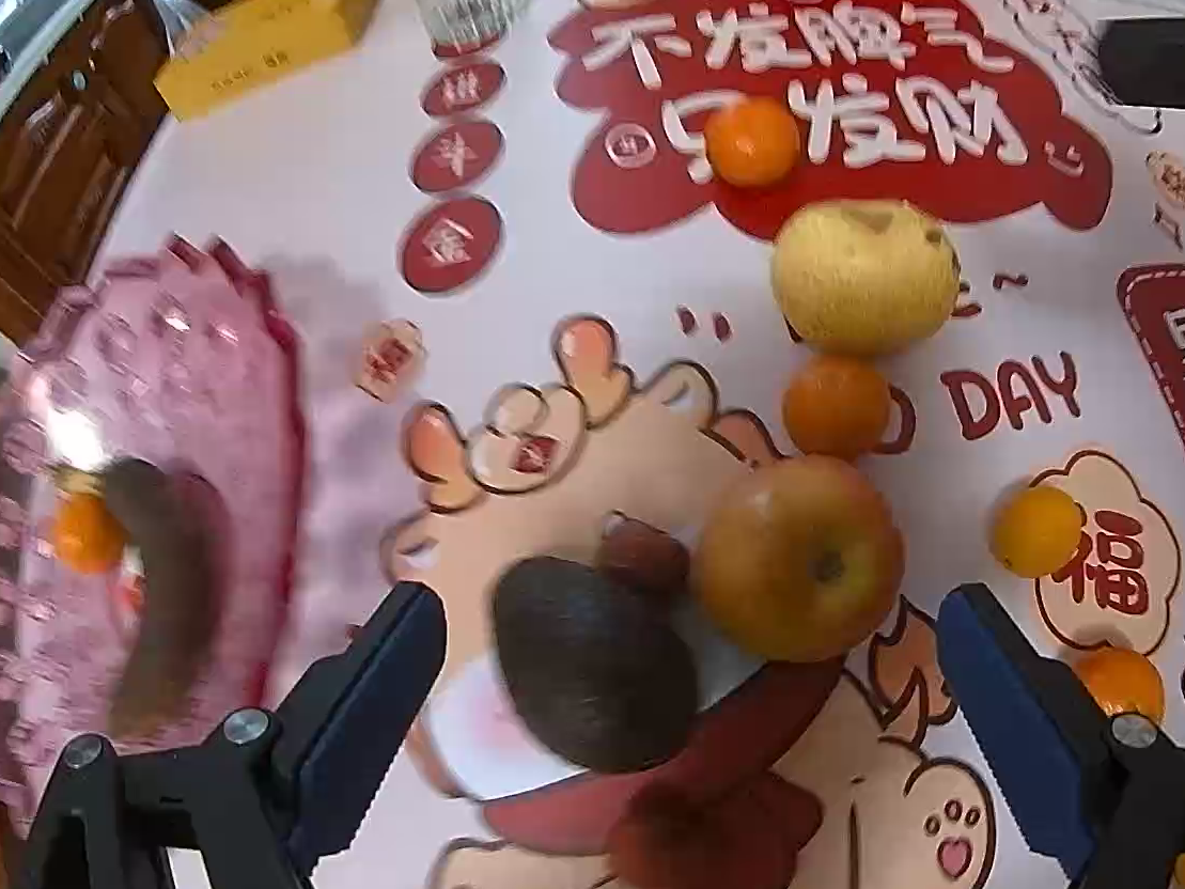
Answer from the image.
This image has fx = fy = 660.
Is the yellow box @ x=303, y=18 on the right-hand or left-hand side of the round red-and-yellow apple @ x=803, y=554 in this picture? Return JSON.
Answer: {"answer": "left"}
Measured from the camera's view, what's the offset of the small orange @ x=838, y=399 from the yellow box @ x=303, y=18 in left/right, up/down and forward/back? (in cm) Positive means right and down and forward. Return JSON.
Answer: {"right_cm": 33.2, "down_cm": 28.5, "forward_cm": -13.6}
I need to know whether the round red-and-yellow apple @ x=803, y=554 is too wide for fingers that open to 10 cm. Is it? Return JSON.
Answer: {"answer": false}
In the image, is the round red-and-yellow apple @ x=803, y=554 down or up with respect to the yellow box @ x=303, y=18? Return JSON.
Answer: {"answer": "down"}
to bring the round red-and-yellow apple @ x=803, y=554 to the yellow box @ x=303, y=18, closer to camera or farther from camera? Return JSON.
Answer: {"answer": "farther"}
